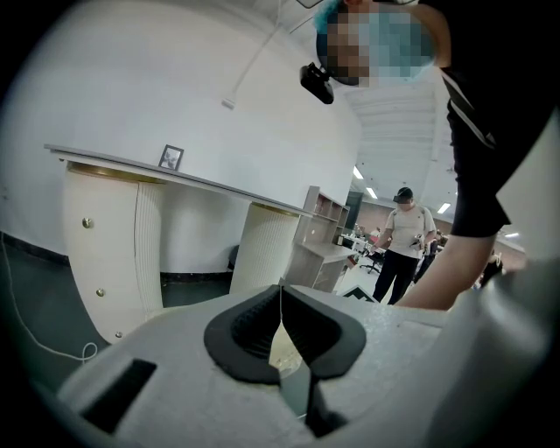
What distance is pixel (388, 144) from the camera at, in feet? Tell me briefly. The z-distance from the camera to pixel (388, 144) is 6.7 ft.
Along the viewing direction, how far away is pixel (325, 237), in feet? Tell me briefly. In camera coordinates, pixel (325, 237) has a depth of 5.9 ft.
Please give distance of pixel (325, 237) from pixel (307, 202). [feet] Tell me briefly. distance from pixel (325, 237) to pixel (307, 202) is roughly 2.3 ft
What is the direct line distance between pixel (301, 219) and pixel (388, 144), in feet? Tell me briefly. The estimated distance from pixel (388, 144) to pixel (301, 219) is 8.6 ft.
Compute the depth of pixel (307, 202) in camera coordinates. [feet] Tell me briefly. Measured from the camera, pixel (307, 202) is 4.5 ft away.
